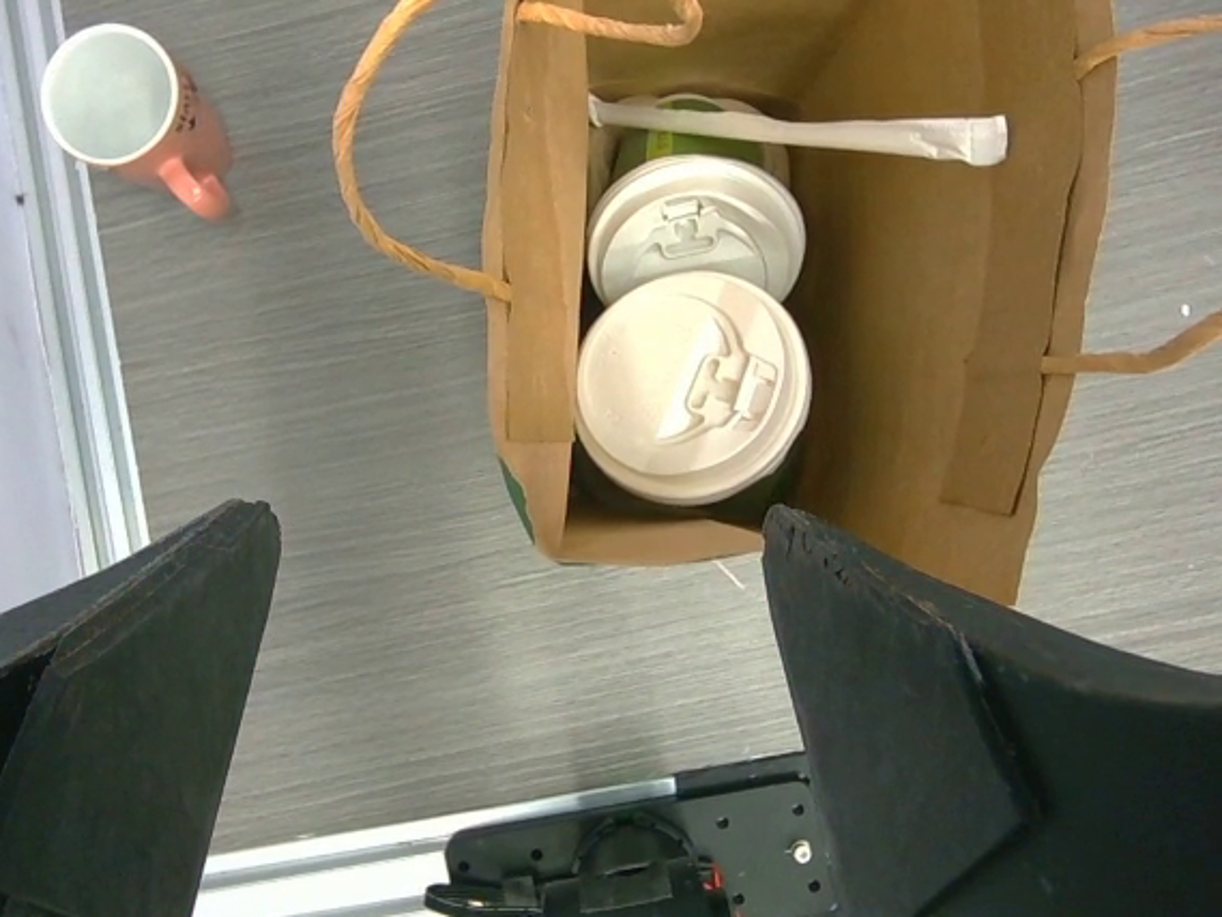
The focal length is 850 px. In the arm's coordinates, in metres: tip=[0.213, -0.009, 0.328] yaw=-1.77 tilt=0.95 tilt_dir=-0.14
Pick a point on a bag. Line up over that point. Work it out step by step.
Bag: at (851, 5)
Spot straight below the gripper: (539, 505)
Error right in the picture: about 0.111 m
Error up in the picture: about 0.184 m
Picture right, in the arm's axes = (cos(yaw), sin(yaw)) = (cos(-1.77), sin(-1.77)) = (-0.198, -0.980)
Picture up, in the arm's axes = (-sin(yaw), cos(yaw)) = (0.980, -0.198)
Move = error right * picture right + error up * picture up = 0.111 * (-0.198, -0.980) + 0.184 * (0.980, -0.198) = (0.158, -0.145) m
Goal = tip + move = (0.213, -0.009) + (0.158, -0.145) = (0.371, -0.154) m
Distance to move = sqrt(0.158^2 + (-0.145)^2) = 0.214 m
Lined up already (within 0.02 m)? 0.214 >= 0.02, so no
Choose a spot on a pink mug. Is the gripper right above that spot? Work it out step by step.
Pink mug: at (121, 106)
Spot straight below the gripper: (539, 505)
Error right in the picture: about -0.227 m
Error up in the picture: about 0.197 m
Picture right, in the arm's axes = (cos(yaw), sin(yaw)) = (cos(-1.77), sin(-1.77)) = (-0.198, -0.980)
Picture up, in the arm's axes = (-sin(yaw), cos(yaw)) = (0.980, -0.198)
Move = error right * picture right + error up * picture up = -0.227 * (-0.198, -0.980) + 0.197 * (0.980, -0.198) = (0.238, 0.183) m
Goal = tip + move = (0.213, -0.009) + (0.238, 0.183) = (0.451, 0.174) m
Distance to move = sqrt(0.238^2 + 0.183^2) = 0.300 m
Lined up (within 0.02 m)? 0.300 >= 0.02, so no
